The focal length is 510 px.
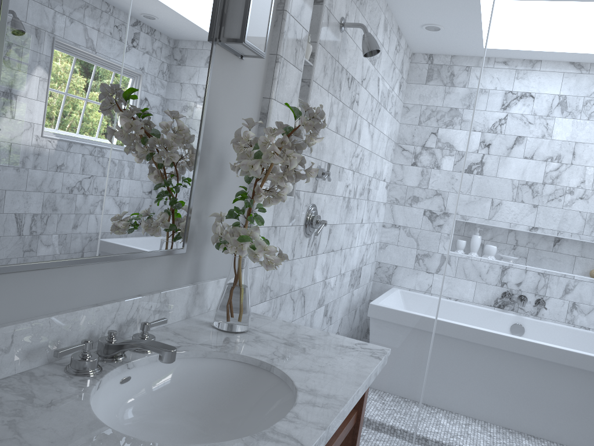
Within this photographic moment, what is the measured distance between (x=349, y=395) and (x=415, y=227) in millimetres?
4939

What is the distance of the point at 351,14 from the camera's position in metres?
5.91

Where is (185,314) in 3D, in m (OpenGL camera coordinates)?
(-0.36, -0.29, -1.65)

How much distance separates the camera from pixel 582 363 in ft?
13.8

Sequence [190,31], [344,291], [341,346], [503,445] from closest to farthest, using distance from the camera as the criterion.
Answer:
1. [190,31]
2. [341,346]
3. [503,445]
4. [344,291]

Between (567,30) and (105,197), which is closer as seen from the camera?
(105,197)

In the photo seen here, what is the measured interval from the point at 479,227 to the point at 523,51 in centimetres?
223

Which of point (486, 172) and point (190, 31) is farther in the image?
point (486, 172)

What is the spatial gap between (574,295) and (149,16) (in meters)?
5.11

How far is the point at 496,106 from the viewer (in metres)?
6.20

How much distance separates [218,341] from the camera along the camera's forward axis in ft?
4.89

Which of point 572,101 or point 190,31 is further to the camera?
point 572,101

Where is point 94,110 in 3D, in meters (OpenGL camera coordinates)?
(-0.45, 0.25, -1.13)

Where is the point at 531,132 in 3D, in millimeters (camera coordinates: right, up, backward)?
(2705, 1047, -5931)

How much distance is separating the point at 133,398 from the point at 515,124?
584 cm

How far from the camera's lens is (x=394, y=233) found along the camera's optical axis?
609 centimetres

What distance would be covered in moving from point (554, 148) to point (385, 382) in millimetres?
3244

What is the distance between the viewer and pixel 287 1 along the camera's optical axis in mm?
1893

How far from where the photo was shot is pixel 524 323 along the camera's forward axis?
201 inches

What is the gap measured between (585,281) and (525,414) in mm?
1666

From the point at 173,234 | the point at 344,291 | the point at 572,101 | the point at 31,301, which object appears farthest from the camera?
the point at 572,101

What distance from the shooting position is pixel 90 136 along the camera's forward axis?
3.72 feet

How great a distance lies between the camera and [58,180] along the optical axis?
107cm
